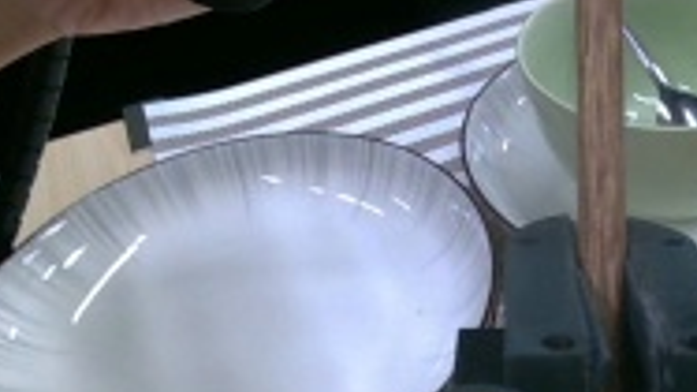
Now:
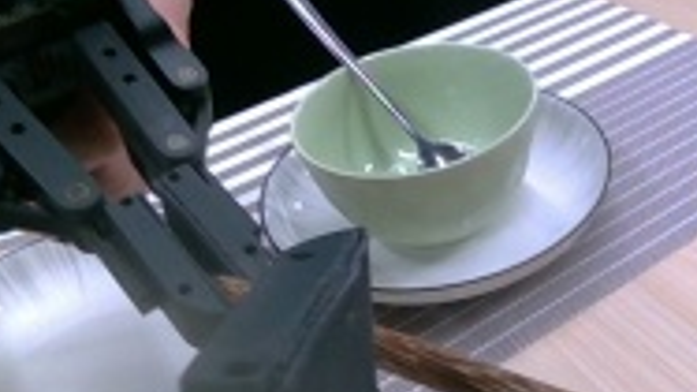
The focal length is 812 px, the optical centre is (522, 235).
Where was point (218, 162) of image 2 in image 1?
[399, 82]
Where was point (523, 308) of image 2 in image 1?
out of view
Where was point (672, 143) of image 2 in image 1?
out of view
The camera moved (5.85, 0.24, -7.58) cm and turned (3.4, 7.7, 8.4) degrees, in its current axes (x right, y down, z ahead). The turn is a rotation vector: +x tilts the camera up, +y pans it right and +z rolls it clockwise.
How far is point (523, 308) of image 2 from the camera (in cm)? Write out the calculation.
In image 1: out of view, so can't triangulate
Depth by eye ≈ 38.1 cm
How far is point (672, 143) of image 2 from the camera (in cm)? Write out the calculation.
In image 1: out of view, so can't triangulate
Depth by eye ≈ 47.5 cm
